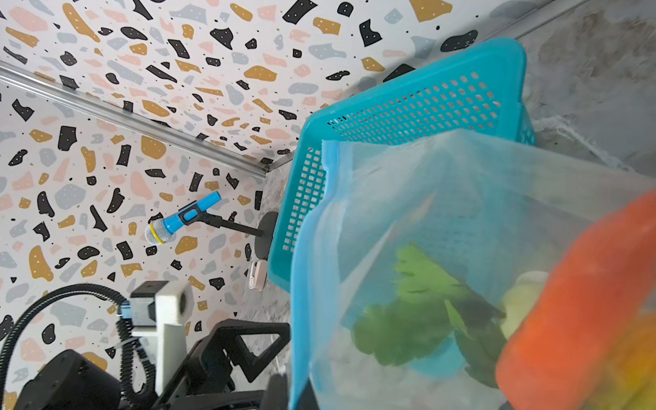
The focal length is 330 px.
Tell me the distance between the camera and the spot at pixel [505, 108].
Roughly 0.270 metres from the viewpoint.
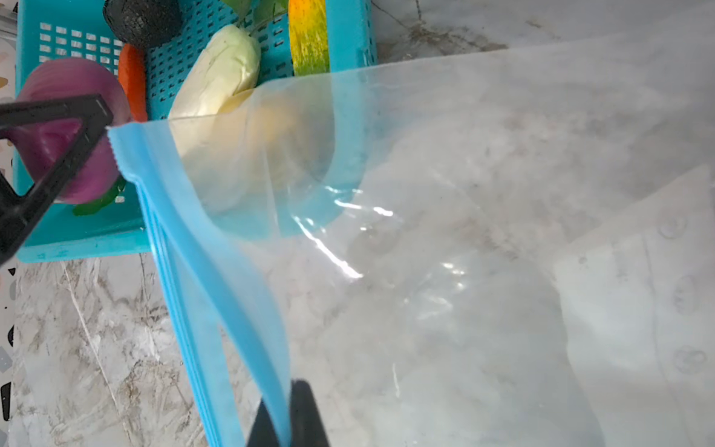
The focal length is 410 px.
Tell me the distance between the camera and the spot at pixel [441, 443].
Roughly 0.248 metres from the viewpoint.
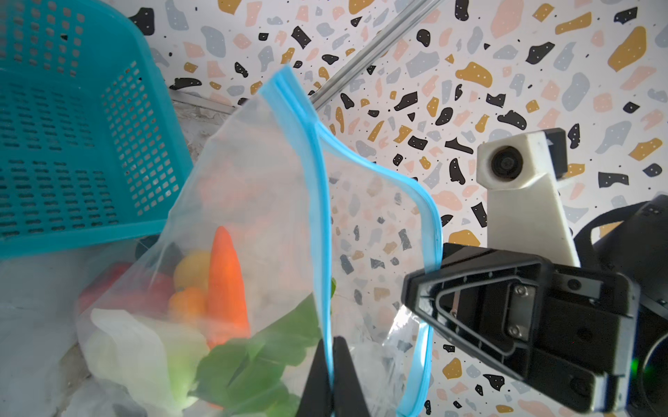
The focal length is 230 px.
Tell me the distance between the camera and the spot at pixel [323, 270].
Roughly 0.068 metres from the viewpoint.
